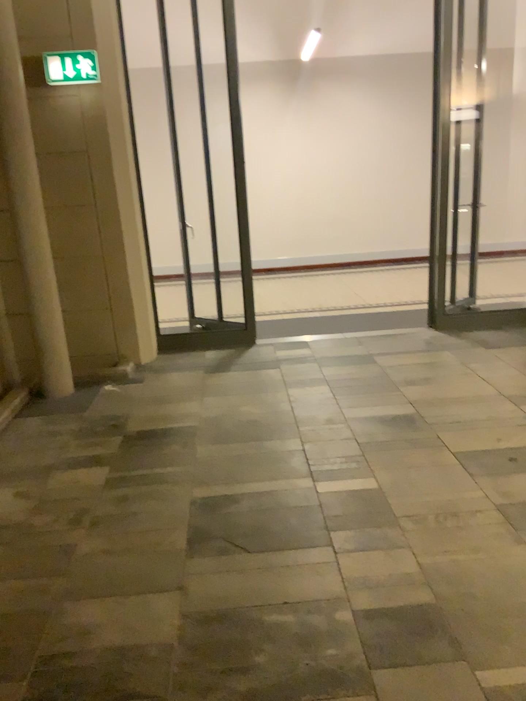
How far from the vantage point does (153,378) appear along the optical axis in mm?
4434

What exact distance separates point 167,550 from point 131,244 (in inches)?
116

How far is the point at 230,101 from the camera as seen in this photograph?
467 cm

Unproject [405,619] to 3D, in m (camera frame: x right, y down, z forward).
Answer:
(0.48, 0.92, 1.95)

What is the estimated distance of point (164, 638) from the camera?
1933 millimetres

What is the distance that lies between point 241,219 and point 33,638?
3.64m

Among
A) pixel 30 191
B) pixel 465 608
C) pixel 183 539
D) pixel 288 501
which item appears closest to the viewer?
pixel 465 608

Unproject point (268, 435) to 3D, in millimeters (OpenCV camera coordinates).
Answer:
(38, 536, 3369)

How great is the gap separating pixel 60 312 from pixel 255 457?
2.33m

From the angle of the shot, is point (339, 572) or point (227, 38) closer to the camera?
point (339, 572)

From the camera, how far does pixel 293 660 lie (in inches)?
71.8

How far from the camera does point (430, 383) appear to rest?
3945mm

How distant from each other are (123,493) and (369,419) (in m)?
1.49

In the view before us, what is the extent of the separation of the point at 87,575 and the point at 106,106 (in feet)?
11.0

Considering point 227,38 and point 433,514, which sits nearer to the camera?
point 433,514

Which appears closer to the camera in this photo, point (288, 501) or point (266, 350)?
point (288, 501)

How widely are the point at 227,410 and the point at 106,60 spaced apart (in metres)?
2.67

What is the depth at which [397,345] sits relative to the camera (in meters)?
4.78

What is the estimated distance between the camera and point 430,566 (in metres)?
2.19

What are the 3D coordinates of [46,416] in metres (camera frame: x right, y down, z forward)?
(-1.41, 0.48, 3.82)

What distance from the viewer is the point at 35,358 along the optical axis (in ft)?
15.1

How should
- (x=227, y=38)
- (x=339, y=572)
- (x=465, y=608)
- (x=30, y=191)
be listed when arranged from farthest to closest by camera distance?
(x=227, y=38) > (x=30, y=191) > (x=339, y=572) > (x=465, y=608)

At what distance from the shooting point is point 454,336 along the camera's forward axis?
16.1 ft
